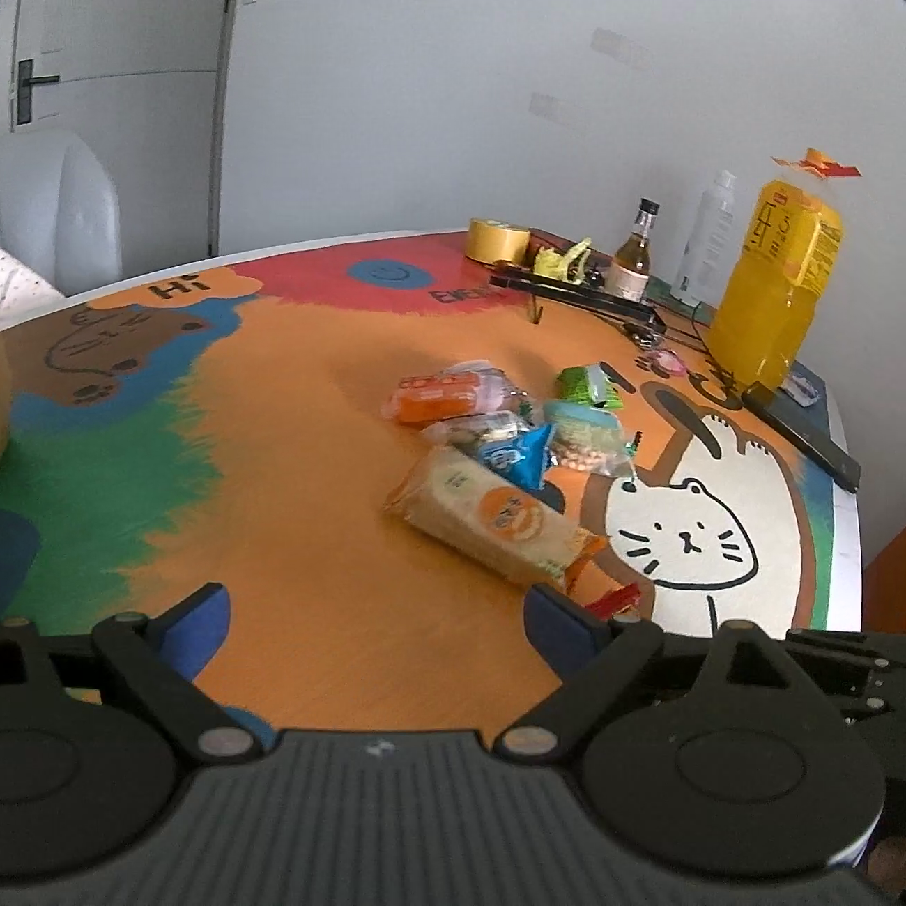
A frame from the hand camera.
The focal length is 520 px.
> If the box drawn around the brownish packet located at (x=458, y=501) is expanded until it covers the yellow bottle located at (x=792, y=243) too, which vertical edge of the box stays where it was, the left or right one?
Left.
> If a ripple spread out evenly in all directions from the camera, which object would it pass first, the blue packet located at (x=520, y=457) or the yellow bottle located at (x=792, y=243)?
The blue packet.
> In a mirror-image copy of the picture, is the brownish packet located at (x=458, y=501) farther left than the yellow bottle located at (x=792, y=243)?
No.
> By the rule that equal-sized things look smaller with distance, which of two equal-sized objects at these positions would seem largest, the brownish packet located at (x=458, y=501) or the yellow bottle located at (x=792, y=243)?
The brownish packet.
